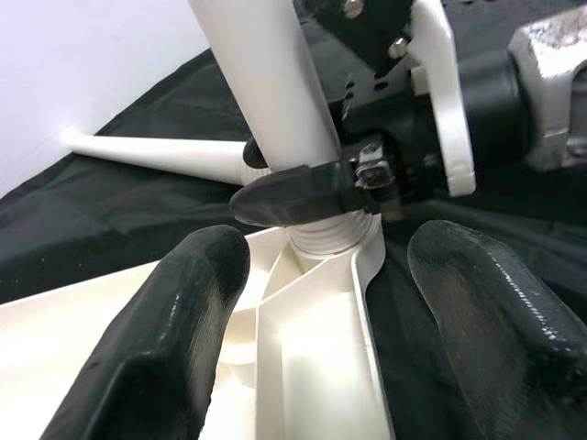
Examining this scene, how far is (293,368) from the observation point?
16.0 cm

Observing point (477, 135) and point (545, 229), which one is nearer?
point (477, 135)

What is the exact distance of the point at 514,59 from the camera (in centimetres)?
12.7

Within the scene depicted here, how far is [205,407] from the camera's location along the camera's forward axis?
0.071 meters

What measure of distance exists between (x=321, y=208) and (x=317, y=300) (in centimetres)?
5.0

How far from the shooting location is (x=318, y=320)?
0.563ft

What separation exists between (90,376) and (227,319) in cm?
3.5

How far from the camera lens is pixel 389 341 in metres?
0.164

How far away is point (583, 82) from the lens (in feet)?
0.385

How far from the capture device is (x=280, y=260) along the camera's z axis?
0.640ft

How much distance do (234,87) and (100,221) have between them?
224mm

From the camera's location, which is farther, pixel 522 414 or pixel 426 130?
pixel 426 130

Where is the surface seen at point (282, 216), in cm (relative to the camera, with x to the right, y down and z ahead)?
(-0.6, 0.0, 15.9)

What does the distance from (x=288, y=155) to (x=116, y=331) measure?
11.1cm

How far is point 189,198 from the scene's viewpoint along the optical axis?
0.946ft

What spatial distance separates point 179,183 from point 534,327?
28.9 cm

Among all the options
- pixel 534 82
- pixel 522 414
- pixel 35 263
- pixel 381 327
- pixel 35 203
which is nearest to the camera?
pixel 522 414

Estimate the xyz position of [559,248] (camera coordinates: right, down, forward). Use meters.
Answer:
(0.122, 0.015, 0.168)

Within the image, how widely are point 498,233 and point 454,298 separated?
12.7 centimetres

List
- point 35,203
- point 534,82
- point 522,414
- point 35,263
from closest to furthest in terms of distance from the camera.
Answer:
1. point 522,414
2. point 534,82
3. point 35,263
4. point 35,203

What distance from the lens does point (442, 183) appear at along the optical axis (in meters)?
0.146

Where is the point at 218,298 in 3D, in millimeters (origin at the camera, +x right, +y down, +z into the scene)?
(-16, 17, 77)

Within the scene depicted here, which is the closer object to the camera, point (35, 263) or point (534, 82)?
point (534, 82)
